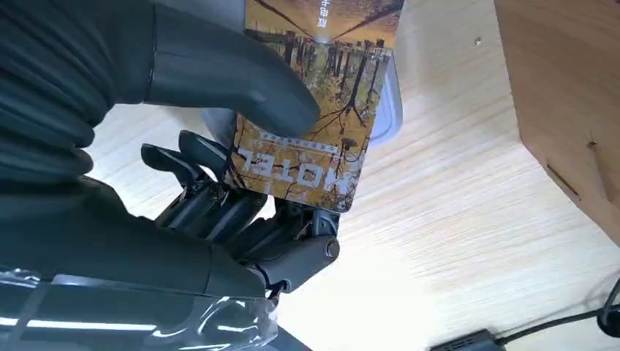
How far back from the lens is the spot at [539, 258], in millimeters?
267 mm

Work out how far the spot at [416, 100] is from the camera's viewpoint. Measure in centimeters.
16.9 cm

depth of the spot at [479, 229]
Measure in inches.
9.4 in

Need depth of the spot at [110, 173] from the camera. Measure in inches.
7.6 in

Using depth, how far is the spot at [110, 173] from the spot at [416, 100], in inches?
7.3 in

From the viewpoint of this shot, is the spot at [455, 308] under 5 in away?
Nope

